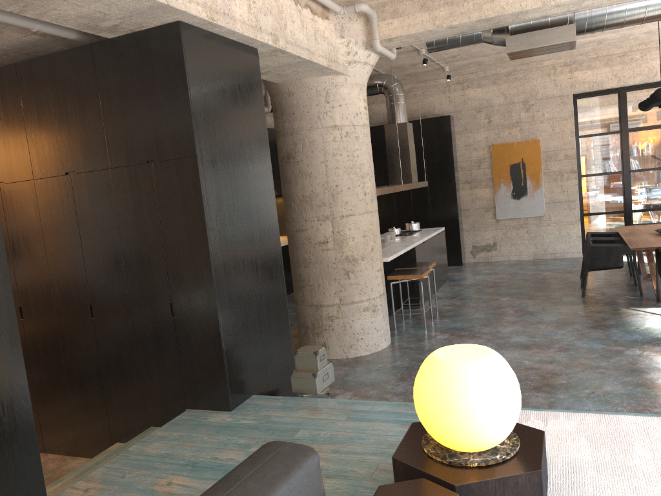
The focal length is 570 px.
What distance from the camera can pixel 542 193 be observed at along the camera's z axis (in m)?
11.2

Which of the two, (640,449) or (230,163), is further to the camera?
(230,163)

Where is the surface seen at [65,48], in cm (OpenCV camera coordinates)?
(-205, -154, 442)

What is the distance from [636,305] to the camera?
7.15 m

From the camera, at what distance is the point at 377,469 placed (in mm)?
2887

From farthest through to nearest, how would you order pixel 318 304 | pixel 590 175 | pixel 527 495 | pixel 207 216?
1. pixel 590 175
2. pixel 318 304
3. pixel 207 216
4. pixel 527 495

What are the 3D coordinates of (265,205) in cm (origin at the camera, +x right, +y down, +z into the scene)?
(-51, -33, 448)

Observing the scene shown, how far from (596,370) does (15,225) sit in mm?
5023

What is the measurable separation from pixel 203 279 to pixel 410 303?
497 centimetres

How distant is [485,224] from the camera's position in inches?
461

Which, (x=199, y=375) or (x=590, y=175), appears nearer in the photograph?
(x=199, y=375)

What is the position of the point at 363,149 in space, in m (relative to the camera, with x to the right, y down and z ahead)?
(0.36, -1.07, 6.24)

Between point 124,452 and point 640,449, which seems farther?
point 124,452

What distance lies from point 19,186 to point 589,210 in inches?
397

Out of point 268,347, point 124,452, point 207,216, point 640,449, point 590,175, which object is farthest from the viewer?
point 590,175

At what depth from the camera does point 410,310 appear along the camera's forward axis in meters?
8.22

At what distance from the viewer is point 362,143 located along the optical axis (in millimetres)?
6236

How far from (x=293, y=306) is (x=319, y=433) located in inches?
238

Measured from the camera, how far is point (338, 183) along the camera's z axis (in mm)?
6094

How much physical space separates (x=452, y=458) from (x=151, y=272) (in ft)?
8.03

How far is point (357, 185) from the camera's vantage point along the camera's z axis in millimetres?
6190

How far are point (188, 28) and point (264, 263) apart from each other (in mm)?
1746

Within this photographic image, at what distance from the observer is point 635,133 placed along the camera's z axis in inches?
421
